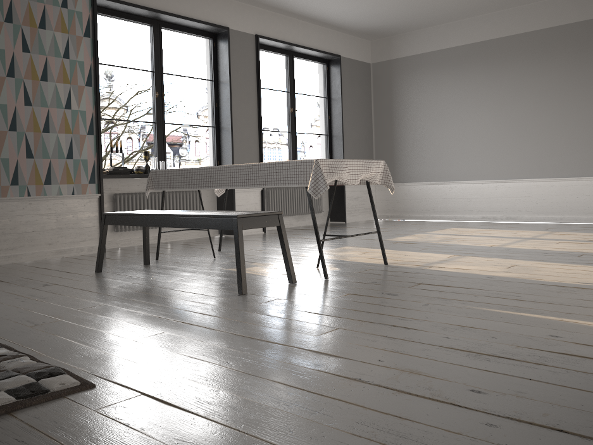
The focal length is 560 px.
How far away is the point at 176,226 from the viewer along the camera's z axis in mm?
3670

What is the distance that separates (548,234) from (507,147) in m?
2.24

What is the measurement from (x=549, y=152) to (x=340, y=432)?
7.07 m

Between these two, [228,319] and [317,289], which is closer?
[228,319]

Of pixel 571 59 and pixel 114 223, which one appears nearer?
pixel 114 223

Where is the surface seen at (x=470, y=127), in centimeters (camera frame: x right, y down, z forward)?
(258, -141, 821)

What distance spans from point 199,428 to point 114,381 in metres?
0.51

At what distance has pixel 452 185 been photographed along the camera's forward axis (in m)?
8.47

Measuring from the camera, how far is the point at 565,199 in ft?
24.3

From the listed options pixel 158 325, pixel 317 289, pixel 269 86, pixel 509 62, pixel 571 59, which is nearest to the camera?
pixel 158 325

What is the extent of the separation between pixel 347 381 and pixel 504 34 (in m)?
7.31

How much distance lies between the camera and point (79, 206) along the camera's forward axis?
5.56m

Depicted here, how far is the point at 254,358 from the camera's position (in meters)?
2.05

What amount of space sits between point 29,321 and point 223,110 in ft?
15.3

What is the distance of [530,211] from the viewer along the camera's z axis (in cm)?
773

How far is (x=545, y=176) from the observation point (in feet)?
24.8

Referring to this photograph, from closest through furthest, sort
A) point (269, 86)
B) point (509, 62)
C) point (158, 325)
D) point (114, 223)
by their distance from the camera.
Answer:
1. point (158, 325)
2. point (114, 223)
3. point (509, 62)
4. point (269, 86)

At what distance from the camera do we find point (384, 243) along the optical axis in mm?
5685

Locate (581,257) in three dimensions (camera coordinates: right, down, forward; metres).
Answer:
(2.16, 0.26, 4.24)

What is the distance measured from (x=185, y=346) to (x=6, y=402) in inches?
27.8

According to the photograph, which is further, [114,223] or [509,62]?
[509,62]

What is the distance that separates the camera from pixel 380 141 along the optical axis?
30.4ft

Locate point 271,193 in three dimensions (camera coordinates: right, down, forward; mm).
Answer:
(-346, -410, 7841)
